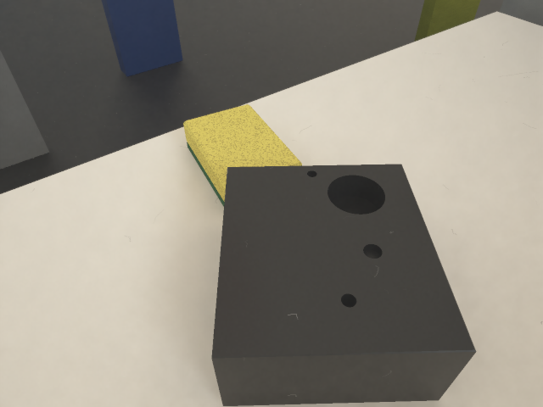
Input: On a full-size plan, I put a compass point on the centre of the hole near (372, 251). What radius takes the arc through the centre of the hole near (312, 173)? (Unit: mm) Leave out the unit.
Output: 61
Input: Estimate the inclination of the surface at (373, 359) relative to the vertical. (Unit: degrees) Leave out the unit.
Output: 0
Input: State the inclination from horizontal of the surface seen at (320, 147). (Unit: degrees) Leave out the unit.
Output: 0
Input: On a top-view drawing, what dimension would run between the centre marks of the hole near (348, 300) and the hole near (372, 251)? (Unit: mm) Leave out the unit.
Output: 30
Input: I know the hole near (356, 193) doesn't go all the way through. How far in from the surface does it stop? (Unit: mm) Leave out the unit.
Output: 16
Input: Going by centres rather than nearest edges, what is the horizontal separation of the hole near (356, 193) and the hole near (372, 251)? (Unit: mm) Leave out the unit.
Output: 39
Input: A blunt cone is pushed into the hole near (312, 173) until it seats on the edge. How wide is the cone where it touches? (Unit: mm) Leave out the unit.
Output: 6
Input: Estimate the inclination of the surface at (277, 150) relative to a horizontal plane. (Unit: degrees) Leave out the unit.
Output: 0
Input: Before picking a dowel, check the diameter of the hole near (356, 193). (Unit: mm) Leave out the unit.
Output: 31
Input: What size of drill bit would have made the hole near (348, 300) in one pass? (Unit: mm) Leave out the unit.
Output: 7
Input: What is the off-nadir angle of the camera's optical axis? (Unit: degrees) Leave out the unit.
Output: 45
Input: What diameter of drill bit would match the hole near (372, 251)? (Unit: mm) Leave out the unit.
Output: 9
